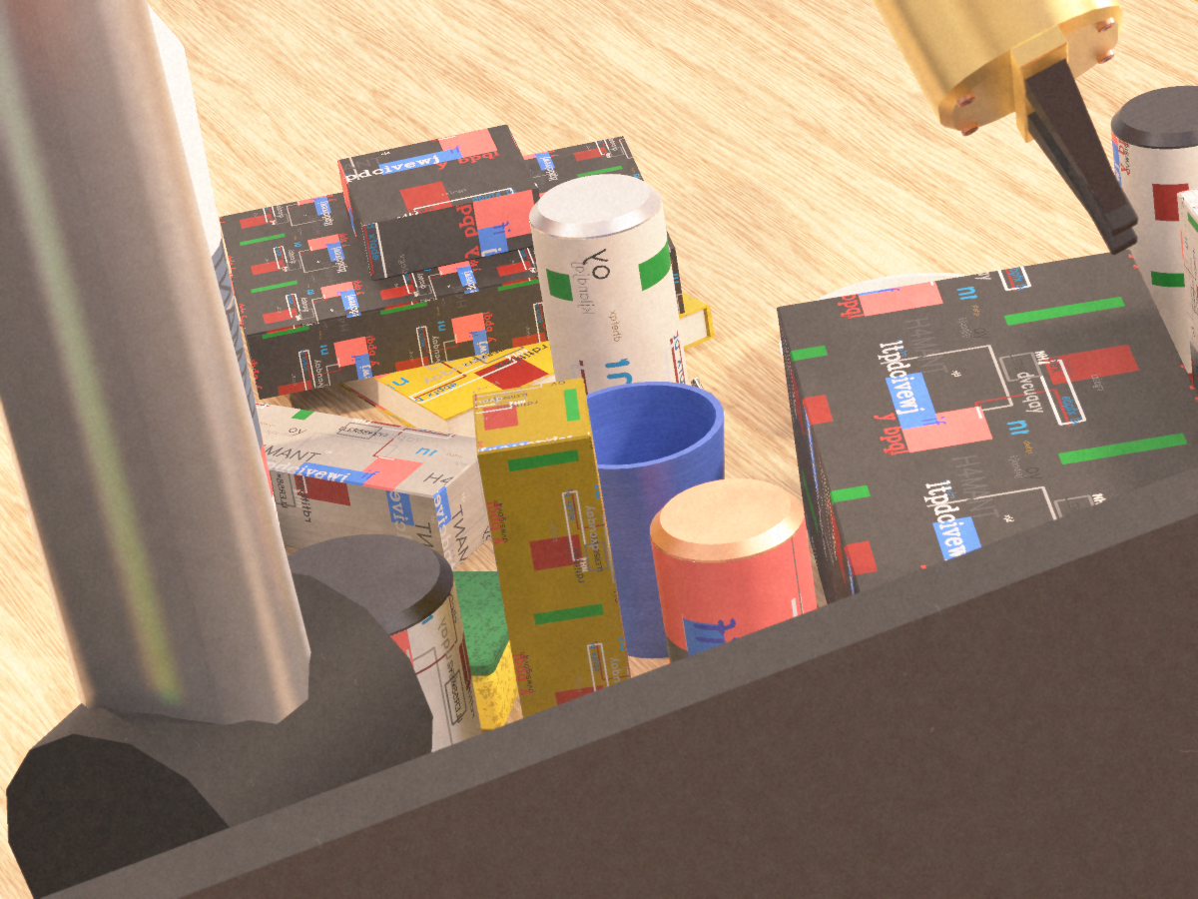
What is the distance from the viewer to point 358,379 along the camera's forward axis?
1862 mm

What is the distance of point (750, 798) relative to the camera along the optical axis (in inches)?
40.53

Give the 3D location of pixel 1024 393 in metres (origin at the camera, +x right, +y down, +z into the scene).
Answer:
(0.157, -0.021, 1.588)

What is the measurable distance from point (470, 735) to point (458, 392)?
33.5 cm

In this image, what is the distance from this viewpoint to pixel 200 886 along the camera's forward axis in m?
0.972

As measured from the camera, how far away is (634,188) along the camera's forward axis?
1713 mm

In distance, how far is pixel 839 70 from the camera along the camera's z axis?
6.973ft

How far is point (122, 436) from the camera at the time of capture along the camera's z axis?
1.291 meters

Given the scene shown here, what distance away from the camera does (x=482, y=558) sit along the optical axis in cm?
174.1

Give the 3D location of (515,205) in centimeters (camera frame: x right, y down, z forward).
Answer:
(-3.6, -10.6, 187.1)

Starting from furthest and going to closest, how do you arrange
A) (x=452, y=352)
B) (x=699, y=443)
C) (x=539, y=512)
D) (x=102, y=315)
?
(x=452, y=352) > (x=699, y=443) > (x=539, y=512) > (x=102, y=315)

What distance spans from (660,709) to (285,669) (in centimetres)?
35.5

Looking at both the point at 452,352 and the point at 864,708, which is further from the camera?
the point at 452,352

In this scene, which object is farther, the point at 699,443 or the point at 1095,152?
the point at 699,443

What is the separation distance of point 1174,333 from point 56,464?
58.2cm

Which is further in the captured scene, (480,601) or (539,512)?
(480,601)

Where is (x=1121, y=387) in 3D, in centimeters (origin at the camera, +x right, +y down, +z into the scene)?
(19.2, -2.3, 158.1)

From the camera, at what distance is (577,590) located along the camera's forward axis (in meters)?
1.475

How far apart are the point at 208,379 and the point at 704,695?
0.331 m

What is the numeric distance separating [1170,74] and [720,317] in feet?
0.981

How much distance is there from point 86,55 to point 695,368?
65.2cm

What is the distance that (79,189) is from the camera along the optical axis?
1.257 meters

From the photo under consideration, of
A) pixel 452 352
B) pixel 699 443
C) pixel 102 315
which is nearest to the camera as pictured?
pixel 102 315
